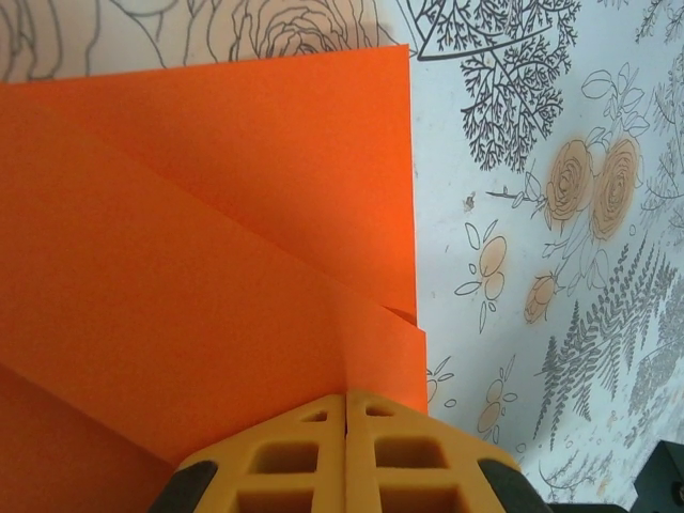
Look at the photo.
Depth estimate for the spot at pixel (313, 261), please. Looks like 0.076 meters.
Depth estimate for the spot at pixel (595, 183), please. Looks like 0.148 meters.
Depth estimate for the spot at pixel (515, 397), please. Looks like 0.153 meters.
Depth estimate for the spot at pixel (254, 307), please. Looks like 0.070 meters.
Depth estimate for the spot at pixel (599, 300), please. Looks like 0.181 meters.
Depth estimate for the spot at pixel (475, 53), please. Looks like 0.092 meters.
